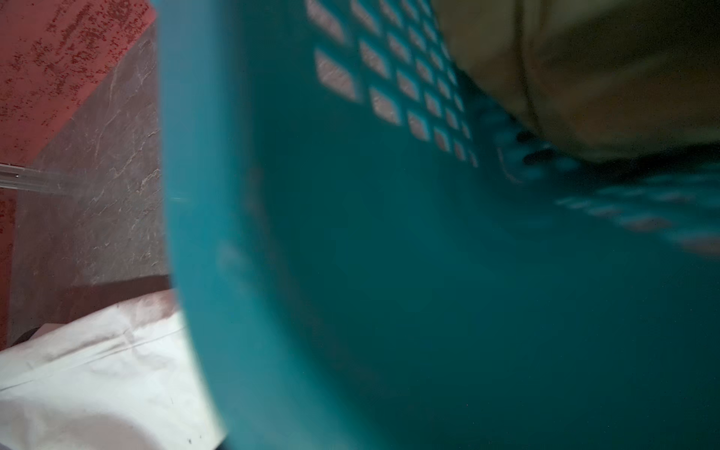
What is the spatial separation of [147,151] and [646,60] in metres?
0.34

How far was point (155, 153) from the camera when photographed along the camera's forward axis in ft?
0.81

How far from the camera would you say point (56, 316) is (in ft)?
1.12

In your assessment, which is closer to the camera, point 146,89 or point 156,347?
point 156,347

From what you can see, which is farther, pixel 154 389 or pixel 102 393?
pixel 102 393

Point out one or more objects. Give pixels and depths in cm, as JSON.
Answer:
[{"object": "white cloth", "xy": [98, 389], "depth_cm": 22.5}]

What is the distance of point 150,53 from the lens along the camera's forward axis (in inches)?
10.50

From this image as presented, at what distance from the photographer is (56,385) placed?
24.1cm

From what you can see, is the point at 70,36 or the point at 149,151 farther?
the point at 70,36

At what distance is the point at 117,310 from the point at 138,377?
2.16 inches

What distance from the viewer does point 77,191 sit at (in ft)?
1.12

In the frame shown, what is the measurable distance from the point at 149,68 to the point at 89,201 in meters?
0.18

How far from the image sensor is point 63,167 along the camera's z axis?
1.232ft

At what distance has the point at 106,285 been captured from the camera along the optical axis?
0.904 feet

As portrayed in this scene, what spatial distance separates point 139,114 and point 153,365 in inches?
9.23

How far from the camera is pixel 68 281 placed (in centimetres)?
33.1

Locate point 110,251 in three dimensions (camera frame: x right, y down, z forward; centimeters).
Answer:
(-26.9, 3.2, 27.7)

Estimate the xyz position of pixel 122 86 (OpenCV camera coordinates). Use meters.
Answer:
(-0.273, -0.147, 0.295)
